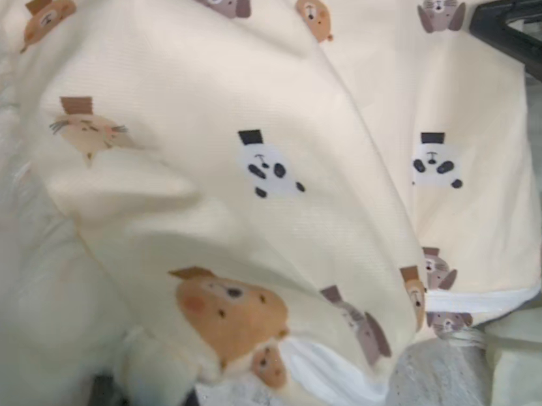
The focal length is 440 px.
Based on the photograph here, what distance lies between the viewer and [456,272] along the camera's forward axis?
29.4cm

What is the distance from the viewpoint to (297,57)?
198 mm

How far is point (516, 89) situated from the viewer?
0.998 ft

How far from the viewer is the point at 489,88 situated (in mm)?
303

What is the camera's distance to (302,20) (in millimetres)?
233

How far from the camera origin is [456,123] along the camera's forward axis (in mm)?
302

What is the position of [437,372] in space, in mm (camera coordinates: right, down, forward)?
(121, 121, 424)

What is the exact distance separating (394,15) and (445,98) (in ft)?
0.196

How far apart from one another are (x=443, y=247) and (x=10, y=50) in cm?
25.5

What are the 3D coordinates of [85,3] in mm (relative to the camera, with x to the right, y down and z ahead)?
(-70, -71, 149)

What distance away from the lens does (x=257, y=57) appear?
185 mm

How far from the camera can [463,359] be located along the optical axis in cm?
43.8

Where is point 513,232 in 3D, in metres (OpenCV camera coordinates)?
(0.129, 0.012, 0.304)

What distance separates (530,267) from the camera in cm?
31.5
